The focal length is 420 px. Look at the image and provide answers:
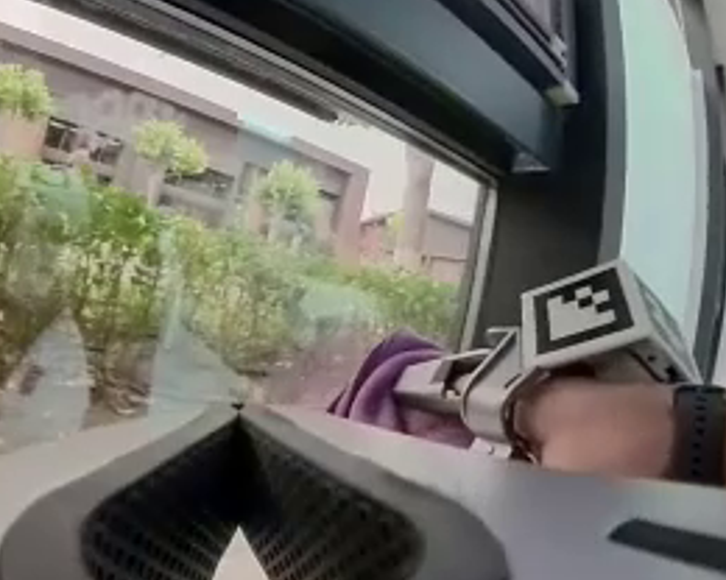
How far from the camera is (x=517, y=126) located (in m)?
0.345

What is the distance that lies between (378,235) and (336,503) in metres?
0.325

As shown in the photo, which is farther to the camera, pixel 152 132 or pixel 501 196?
pixel 501 196

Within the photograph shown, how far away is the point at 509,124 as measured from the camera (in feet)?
1.101

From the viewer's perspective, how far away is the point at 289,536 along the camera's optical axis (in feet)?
0.304

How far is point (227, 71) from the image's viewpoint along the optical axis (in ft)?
0.838

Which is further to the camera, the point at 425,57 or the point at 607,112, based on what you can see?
the point at 607,112

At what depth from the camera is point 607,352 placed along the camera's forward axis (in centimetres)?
20.3

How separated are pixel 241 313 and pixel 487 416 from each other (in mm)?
188

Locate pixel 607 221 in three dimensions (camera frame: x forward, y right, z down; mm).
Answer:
(397, 235, -56)

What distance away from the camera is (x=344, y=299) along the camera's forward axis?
383 mm

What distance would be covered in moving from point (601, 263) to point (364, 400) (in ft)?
0.827

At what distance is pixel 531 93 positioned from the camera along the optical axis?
360 millimetres

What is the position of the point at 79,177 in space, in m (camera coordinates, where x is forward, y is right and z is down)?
(0.221, -0.179, -0.068)

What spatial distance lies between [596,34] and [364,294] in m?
0.358

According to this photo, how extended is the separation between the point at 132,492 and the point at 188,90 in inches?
10.30

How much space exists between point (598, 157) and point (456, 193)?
144 mm

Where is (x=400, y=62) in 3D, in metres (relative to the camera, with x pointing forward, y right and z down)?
(0.246, 0.030, -0.140)

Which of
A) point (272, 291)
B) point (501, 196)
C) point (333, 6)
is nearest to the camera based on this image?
point (333, 6)

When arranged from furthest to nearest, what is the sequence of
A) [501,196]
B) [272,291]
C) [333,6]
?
[501,196] > [272,291] > [333,6]

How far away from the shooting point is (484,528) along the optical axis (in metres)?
0.068

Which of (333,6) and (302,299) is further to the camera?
(302,299)

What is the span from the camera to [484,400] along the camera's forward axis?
23.9 cm
